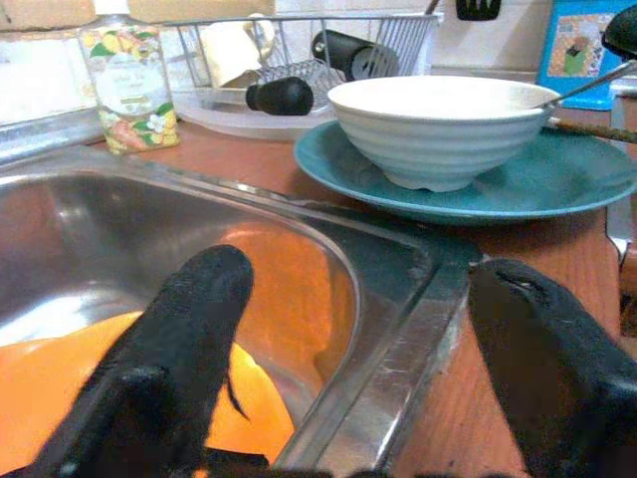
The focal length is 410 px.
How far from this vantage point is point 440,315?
0.618 feet

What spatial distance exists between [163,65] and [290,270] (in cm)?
28.0

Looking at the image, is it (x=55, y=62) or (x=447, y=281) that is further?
(x=55, y=62)

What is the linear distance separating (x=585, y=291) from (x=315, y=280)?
0.509ft

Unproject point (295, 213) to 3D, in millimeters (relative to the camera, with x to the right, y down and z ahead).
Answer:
(-19, -19, 285)

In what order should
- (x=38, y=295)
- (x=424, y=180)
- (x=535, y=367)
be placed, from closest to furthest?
1. (x=535, y=367)
2. (x=424, y=180)
3. (x=38, y=295)

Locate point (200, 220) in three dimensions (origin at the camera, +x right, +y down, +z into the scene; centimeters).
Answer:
(-10.0, -1.6, 33.3)

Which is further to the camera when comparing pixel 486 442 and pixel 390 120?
pixel 390 120

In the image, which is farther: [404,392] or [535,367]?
[404,392]

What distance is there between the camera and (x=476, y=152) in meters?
0.26

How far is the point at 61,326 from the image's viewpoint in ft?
1.25

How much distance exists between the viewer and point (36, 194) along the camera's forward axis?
0.37 m

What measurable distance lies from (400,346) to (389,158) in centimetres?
14.4

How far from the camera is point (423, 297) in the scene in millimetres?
201

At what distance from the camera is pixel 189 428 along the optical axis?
6.6 centimetres

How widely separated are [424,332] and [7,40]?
1.669 feet

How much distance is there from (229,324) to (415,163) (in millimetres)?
214

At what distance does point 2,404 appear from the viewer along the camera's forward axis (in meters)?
0.28

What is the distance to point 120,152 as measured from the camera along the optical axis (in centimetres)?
42.8

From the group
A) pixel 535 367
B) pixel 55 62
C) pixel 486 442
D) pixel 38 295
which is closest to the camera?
pixel 535 367

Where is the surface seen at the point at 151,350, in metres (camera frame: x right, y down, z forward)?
(-0.026, 0.017, 0.061)

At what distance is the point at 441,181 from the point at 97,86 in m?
0.35

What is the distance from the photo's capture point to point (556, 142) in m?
0.33
